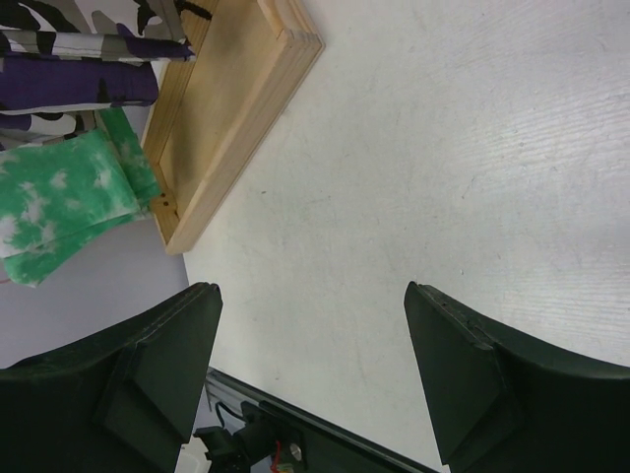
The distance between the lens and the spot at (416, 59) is 35 centimetres.
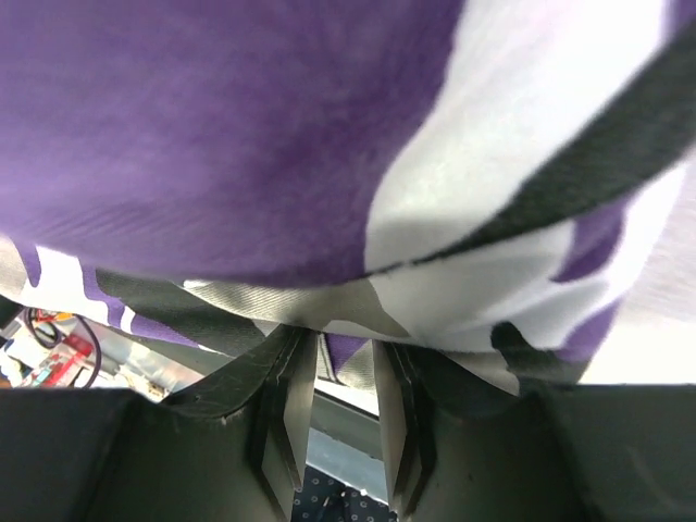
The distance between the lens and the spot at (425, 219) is 8 centimetres.
